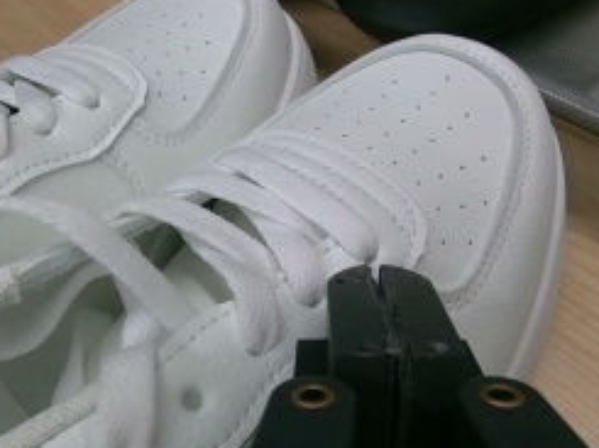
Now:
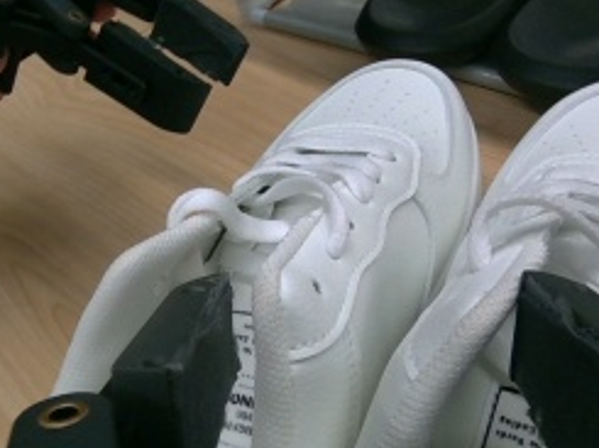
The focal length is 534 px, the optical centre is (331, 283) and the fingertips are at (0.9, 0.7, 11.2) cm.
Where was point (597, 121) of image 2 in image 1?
[376, 90]
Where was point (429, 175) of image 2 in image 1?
[150, 130]
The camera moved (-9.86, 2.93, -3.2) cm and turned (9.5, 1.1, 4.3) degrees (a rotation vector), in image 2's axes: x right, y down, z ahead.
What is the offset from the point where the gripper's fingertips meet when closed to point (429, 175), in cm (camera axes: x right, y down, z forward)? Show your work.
In image 1: (150, 130)
Lens distortion: small
Corrected for the turn = (150, 130) rotated by (-9.5, -1.1, -4.3) degrees = (137, 235)
Parallax in x = 137 - 429 = -292 px
Pixels from centre = 137 - 331 = -194 px
Depth = (focal length * move right - pixels from centre * move ahead) / parallax = (534 * (-9.86) - (-194) * (-3.2)) / (-292) = (-5265.24 - 620.8) / (-292) = -5886.04 / (-292) = 20.2 cm
Right of the camera = (x - centre x) * depth / focal length = (429 - 331) * 20.2 / 534 = 3.7 cm
Down from the camera = (y - centre y) * depth / focal length = (175 - 283) * 20.2 / 534 = -4.1 cm
Offset = (right, down, depth) - fingertips = (3.7, -4.1, 20.2) - (0.9, 0.7, 11.2) = (2.8, -4.8, 9.0) cm
Is that point where the fingertips would close? no
